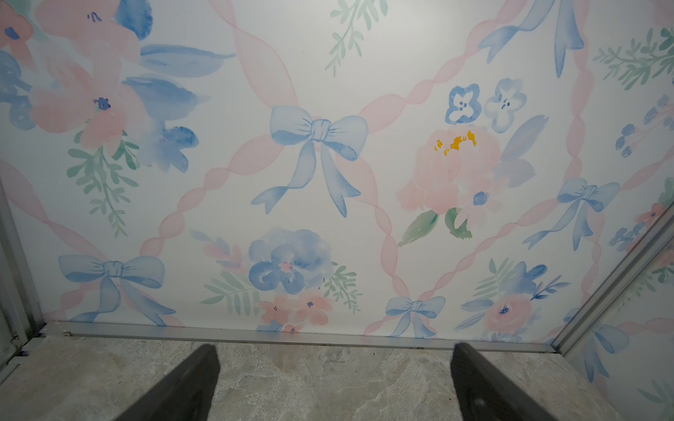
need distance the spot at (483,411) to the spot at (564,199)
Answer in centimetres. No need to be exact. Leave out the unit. 59
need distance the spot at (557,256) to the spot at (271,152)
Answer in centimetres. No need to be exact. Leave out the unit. 66
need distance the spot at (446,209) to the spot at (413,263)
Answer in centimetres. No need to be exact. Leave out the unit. 12
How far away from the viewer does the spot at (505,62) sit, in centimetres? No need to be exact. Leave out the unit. 37
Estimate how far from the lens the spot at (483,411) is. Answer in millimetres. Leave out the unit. 77
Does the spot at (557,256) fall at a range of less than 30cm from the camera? no
